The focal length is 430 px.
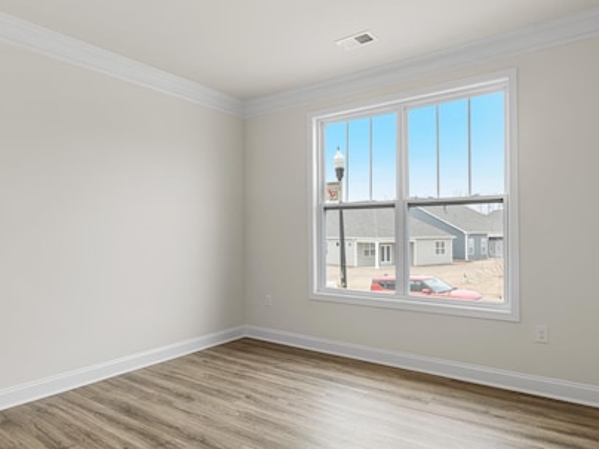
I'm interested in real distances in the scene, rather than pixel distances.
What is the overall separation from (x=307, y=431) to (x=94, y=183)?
2.53 meters

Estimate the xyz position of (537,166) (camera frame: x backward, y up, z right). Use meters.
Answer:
(-3.32, 0.43, 1.77)

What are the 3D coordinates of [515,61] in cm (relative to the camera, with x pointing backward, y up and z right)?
(-341, 125, 164)

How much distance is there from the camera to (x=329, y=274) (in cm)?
453

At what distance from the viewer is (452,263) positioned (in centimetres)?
380

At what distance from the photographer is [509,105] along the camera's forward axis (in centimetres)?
345

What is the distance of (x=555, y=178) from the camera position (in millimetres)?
3244

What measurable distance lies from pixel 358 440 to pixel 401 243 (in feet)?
6.46

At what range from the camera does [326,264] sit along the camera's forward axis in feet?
15.0

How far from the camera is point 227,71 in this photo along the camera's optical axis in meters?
4.07

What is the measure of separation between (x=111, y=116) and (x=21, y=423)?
2.40m

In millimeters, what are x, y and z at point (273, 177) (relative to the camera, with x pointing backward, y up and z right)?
(-4794, 521, -292)

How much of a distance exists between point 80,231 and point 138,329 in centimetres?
103

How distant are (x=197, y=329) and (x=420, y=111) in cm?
303

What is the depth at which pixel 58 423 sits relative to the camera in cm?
269

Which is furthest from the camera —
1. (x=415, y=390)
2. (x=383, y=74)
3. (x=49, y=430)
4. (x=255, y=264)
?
(x=255, y=264)

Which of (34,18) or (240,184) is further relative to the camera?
(240,184)

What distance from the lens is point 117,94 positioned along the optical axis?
372cm

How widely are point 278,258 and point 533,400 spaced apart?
8.62 ft

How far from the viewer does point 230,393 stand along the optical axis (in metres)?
3.24

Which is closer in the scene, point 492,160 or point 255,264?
point 492,160

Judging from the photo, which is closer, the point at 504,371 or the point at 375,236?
the point at 504,371

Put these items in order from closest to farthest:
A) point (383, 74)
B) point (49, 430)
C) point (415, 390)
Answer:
point (49, 430) → point (415, 390) → point (383, 74)
